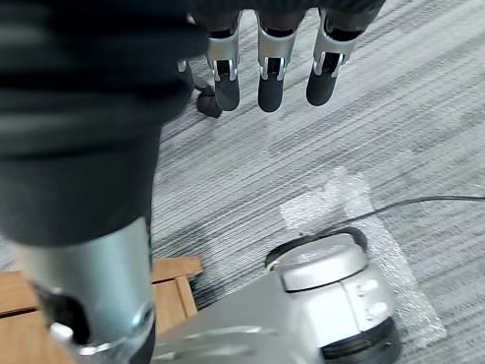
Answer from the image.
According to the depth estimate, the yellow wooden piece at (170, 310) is 484 mm from the camera.
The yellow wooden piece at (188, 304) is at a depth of 541 mm.
